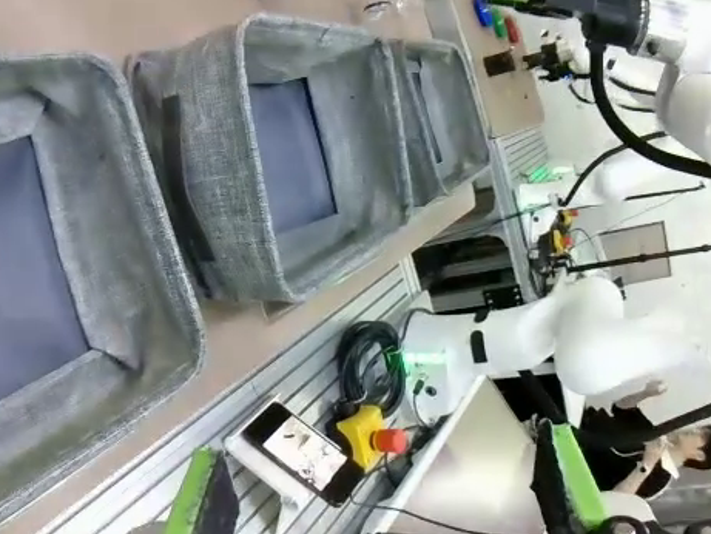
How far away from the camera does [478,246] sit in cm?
231.4

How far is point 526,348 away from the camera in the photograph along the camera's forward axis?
0.898 meters

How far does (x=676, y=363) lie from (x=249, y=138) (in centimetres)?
69.4

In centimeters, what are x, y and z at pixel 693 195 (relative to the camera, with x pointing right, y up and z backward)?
(187.2, 42.6, -270.7)

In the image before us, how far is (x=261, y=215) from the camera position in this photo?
15.35 inches

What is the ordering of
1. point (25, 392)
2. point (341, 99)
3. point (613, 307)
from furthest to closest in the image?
point (613, 307) → point (341, 99) → point (25, 392)

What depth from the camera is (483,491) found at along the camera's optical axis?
102.3 cm

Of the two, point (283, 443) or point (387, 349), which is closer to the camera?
point (283, 443)

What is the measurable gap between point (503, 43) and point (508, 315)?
63.09 inches

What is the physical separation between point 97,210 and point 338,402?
548 millimetres

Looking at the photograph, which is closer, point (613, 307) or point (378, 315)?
point (613, 307)

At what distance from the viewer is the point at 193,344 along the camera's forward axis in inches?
13.87

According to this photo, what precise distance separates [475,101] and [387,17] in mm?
210

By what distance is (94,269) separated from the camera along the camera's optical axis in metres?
0.365

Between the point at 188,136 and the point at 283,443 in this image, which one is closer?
the point at 188,136

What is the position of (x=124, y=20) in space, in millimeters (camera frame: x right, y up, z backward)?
(-196, 212, -418)

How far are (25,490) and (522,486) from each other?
111.0 centimetres

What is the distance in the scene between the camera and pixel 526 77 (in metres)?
2.407

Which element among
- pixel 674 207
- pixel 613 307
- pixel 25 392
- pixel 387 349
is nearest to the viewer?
pixel 25 392

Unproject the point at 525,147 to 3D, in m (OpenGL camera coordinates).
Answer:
(0.691, 0.495, -2.186)

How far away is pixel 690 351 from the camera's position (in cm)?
71.0

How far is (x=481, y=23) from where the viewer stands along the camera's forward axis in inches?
75.66

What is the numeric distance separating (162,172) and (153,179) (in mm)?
68
